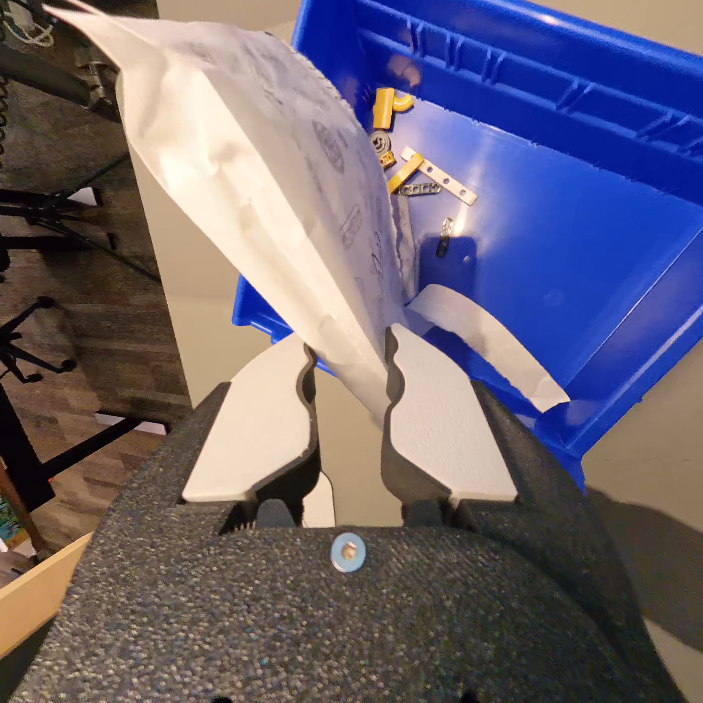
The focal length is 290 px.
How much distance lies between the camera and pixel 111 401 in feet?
5.958

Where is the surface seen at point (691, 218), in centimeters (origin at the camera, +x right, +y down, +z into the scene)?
(23.7, -9.3, 20.6)

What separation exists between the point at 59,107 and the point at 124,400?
1.428 m

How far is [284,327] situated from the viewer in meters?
0.238

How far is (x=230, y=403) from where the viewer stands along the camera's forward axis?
0.085 meters

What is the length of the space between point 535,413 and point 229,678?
29.1 cm

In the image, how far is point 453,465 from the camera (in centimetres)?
6.8

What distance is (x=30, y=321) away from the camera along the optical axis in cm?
177.0

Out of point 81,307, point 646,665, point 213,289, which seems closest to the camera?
point 646,665

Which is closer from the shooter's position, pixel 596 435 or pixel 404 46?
pixel 404 46

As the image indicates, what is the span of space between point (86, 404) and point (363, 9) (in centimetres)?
249.5

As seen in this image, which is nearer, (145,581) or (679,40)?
(145,581)

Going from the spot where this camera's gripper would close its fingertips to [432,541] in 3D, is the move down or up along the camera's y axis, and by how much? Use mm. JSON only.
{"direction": "down", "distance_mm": 42}

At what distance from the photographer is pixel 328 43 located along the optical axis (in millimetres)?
170

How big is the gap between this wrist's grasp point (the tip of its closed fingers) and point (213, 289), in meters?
0.263

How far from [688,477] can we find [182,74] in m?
0.430

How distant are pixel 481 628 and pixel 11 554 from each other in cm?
531.4

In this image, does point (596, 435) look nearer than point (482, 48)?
No

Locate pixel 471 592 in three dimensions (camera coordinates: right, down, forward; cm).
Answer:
(1.8, 3.7, 4.5)

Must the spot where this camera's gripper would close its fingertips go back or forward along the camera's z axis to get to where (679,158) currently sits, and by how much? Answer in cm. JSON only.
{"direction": "forward", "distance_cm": 2.4}

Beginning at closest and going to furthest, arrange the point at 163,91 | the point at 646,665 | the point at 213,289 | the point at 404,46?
the point at 646,665 < the point at 163,91 < the point at 404,46 < the point at 213,289

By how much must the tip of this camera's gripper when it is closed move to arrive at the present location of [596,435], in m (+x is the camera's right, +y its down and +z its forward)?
(0.189, 0.074, 0.082)

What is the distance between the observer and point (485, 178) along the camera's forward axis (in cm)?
23.2

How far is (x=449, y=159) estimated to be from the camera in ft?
0.770

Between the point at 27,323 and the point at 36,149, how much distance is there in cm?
101.2

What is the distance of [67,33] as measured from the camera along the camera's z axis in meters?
1.142

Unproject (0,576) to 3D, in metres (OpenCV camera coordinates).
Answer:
(-4.094, 2.622, 3.437)
